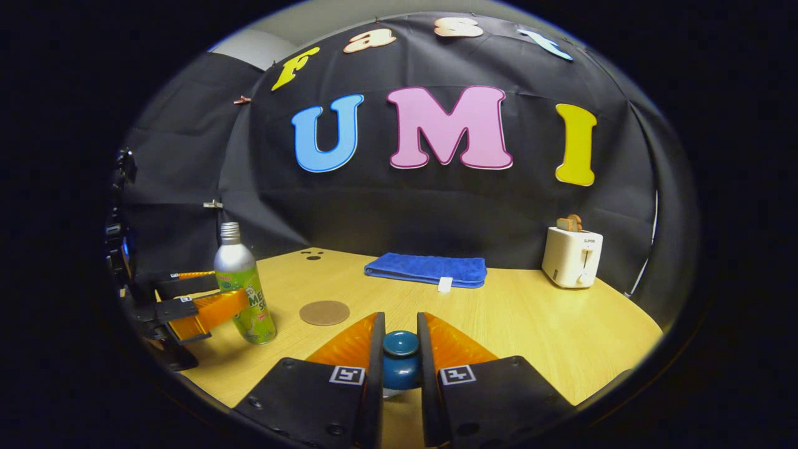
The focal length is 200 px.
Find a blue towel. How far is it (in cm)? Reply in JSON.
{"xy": [422, 269], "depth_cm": 58.3}
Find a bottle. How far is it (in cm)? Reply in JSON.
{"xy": [234, 260], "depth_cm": 17.5}
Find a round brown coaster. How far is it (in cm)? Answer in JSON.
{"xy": [322, 312], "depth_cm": 33.7}
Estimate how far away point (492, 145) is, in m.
0.511
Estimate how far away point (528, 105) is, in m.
0.410
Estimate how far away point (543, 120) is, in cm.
41.0
